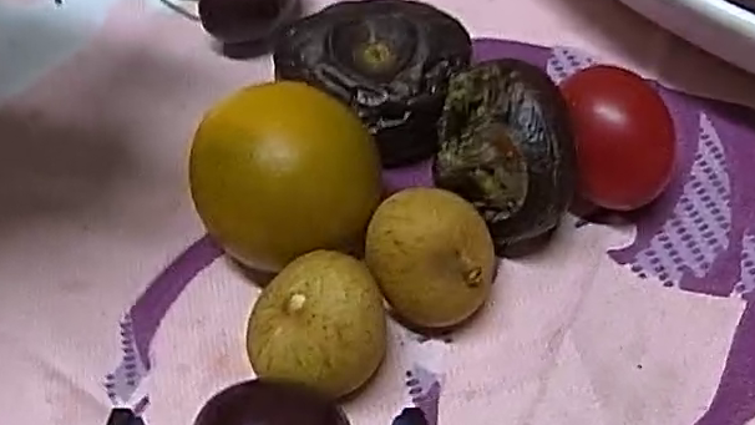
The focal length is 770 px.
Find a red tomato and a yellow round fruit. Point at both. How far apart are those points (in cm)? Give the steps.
Red tomato: pixel (617, 133), depth ≈ 14.3 cm
Yellow round fruit: pixel (283, 171), depth ≈ 14.2 cm
Gap in the image plane ≈ 6.8 cm
Depth gap = 14.3 − 14.2 = 0.1 cm
Distance = √(gap in the image plane² + depth gap²) = √(6.8² + 0.1²) = 6.8 cm
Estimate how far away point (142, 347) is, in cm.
15.9
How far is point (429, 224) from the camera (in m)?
0.139
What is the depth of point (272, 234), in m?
0.144
